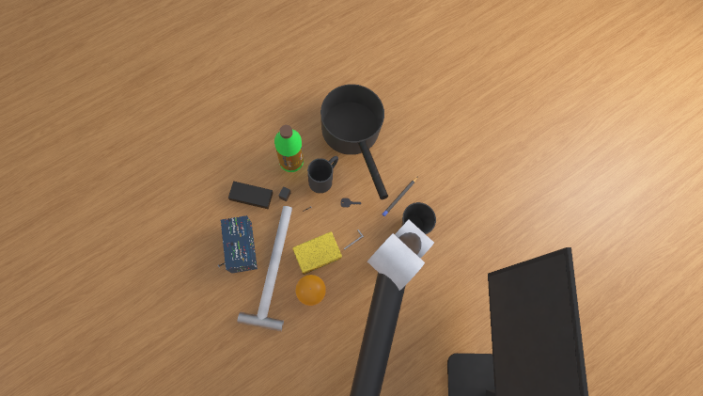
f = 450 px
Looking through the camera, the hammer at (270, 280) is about 113.0 cm away.
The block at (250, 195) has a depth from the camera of 118.8 cm.
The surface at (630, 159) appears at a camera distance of 131.6 cm.
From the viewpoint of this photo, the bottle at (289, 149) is 109.5 cm away.
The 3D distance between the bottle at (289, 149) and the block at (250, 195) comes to 18.5 cm.
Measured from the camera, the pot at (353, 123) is 128.7 cm away.
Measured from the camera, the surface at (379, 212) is 122.4 cm away.
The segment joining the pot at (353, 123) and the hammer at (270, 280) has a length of 49.4 cm.
